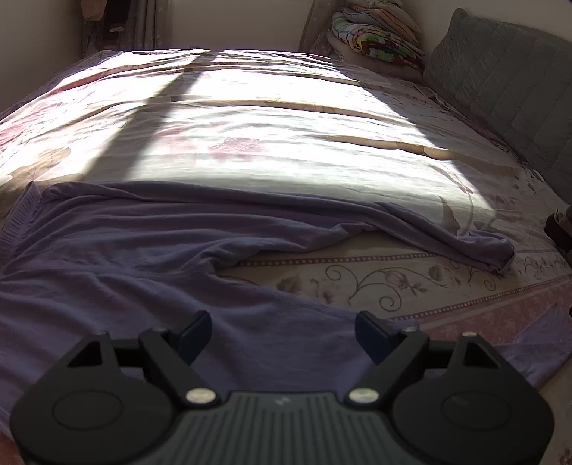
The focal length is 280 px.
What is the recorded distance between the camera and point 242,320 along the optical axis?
180 mm

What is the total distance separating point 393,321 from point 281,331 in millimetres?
93

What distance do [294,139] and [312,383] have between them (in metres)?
0.364

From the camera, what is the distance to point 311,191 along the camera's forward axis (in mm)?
324

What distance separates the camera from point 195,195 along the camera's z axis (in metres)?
0.265

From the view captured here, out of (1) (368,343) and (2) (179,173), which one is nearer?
(1) (368,343)

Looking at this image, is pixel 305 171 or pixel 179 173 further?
pixel 305 171

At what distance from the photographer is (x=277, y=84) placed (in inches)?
28.10

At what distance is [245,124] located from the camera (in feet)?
1.456

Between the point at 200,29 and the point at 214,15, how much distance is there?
178mm

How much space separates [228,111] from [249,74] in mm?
395

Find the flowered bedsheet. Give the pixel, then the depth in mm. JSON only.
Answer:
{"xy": [286, 135], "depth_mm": 434}

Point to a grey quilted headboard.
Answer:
(509,80)

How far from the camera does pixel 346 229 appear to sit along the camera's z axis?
269 millimetres

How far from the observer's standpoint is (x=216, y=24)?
6.057ft

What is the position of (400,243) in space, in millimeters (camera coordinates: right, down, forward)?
(122, 10, 280)

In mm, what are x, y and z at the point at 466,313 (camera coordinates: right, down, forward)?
(177, 76, 223)

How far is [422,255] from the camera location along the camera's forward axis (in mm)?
273

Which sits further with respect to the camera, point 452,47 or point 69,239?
point 452,47
